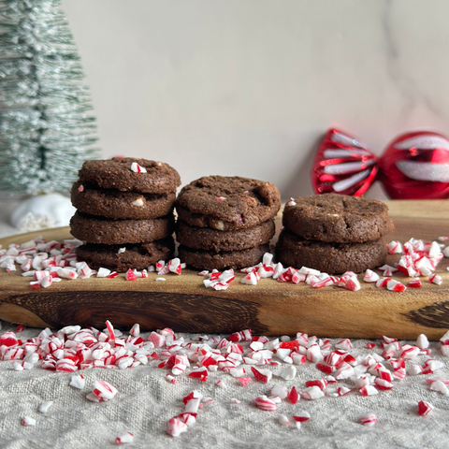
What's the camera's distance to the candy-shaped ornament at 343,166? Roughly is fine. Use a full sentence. Measured from the camera, the candy-shaped ornament at 343,166 is 48 cm away.
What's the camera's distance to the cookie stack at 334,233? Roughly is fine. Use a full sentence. Measured from the camera, the cookie stack at 334,233 is 33 cm away.
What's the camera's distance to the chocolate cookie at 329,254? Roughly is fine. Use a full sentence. Measured from the camera, the chocolate cookie at 329,254 is 33 cm away.
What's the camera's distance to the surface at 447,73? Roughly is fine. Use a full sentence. Measured from the camera, the surface at 447,73 is 50 cm away.
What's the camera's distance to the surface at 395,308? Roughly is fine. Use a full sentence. Measured from the camera, the surface at 395,308 is 31 cm away.
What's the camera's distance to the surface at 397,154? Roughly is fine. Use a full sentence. Measured from the camera, the surface at 397,154 is 47 cm away.
